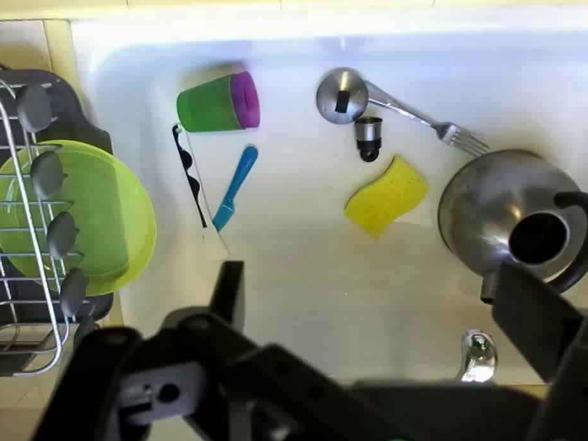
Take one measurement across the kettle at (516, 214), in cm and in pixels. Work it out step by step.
Real size ≈ 24.3 cm
Edge pixels: (478, 157), (567, 290)
Apparent size = √((567 − 478)² + (290 − 157)²) = 160 px
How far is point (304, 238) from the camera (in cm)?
75.7
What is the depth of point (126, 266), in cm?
56.0
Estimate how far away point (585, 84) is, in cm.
65.5
